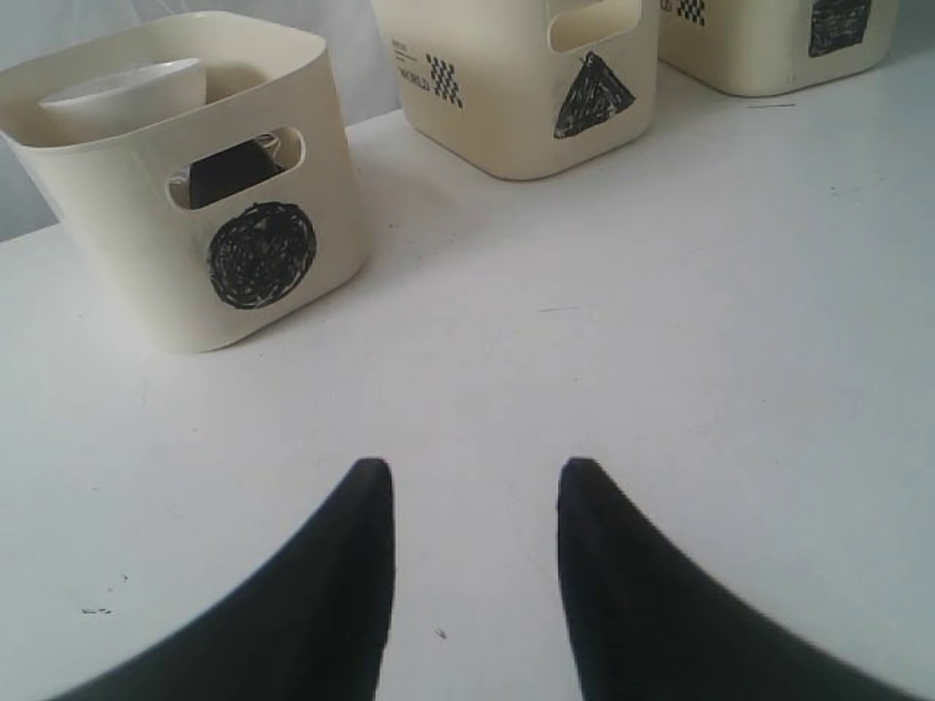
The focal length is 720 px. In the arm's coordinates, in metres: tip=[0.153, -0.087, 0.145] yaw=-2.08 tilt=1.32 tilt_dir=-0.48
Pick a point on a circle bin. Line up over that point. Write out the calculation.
Circle bin: pixel (119, 249)
Spot straight below the gripper: below the image
Error right in the image ≈ -0.193 m
Error up in the image ≈ 0.252 m
Image right, in the arm's axes = (cos(yaw), sin(yaw)) = (cos(-2.08), sin(-2.08)) = (-0.487, -0.873)
Image up, in the arm's axes = (-sin(yaw), cos(yaw)) = (0.873, -0.487)
Move = error right * image right + error up * image up = -0.193 * (-0.487, -0.873) + 0.252 * (0.873, -0.487) = (0.314, 0.046) m
Target = tip + move = (0.153, -0.087) + (0.314, 0.046) = (0.467, -0.041) m
Distance to move = sqrt(0.314^2 + 0.046^2) = 0.317 m
Lined up already (within 0.02 m)? 0.317 >= 0.02, so no
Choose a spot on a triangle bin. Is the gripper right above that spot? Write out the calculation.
Triangle bin: pixel (497, 119)
Spot straight below the gripper: below the image
Error right in the image ≈ 0.011 m
Error up in the image ≈ 0.428 m
Image right, in the arm's axes = (cos(yaw), sin(yaw)) = (cos(-2.08), sin(-2.08)) = (-0.487, -0.873)
Image up, in the arm's axes = (-sin(yaw), cos(yaw)) = (0.873, -0.487)
Move = error right * image right + error up * image up = 0.011 * (-0.487, -0.873) + 0.428 * (0.873, -0.487) = (0.368, -0.218) m
Target = tip + move = (0.153, -0.087) + (0.368, -0.218) = (0.521, -0.305) m
Distance to move = sqrt(0.368^2 + (-0.218)^2) = 0.428 m
Lined up (within 0.02 m)? 0.428 >= 0.02, so no
